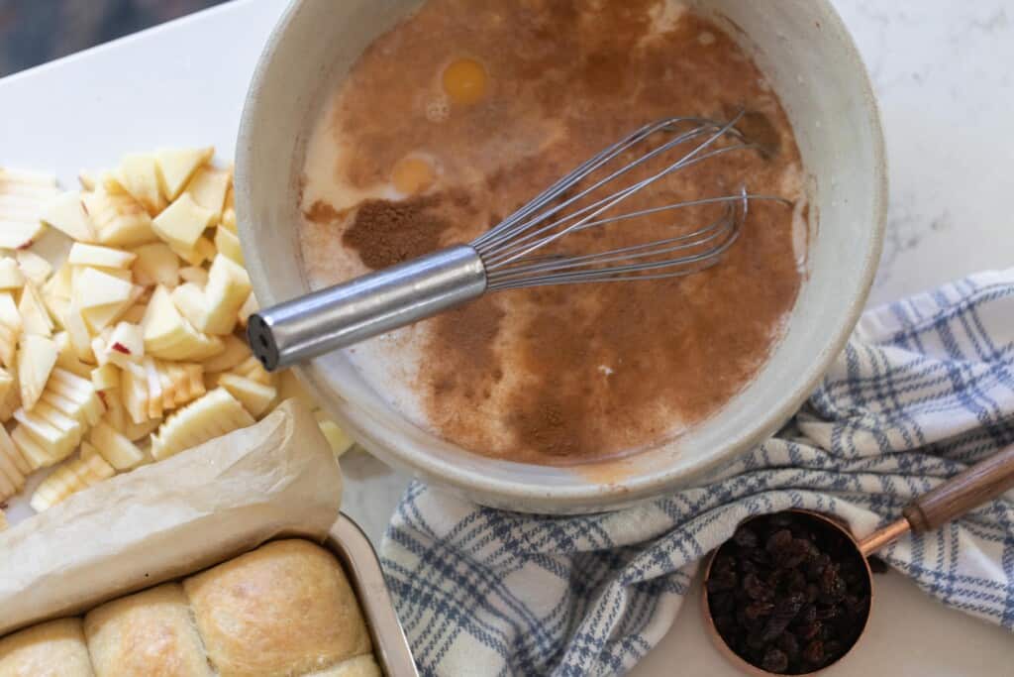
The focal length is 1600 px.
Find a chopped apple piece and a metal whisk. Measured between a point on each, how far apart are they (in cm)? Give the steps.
Chopped apple piece: at (200, 423), depth ≈ 81.9 cm
Metal whisk: at (527, 246), depth ≈ 77.3 cm
Difference in the image plane ≈ 18.9 cm
Depth difference = 81.9 - 77.3 = 4.6 cm
Straight-line distance = √(difference in the image plane² + depth difference²) = √(18.9² + 4.6²) = 19.5 cm
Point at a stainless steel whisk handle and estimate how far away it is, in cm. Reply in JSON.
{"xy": [366, 307], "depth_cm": 67.2}
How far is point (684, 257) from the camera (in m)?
0.787
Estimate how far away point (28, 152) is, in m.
0.868
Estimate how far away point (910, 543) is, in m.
0.828
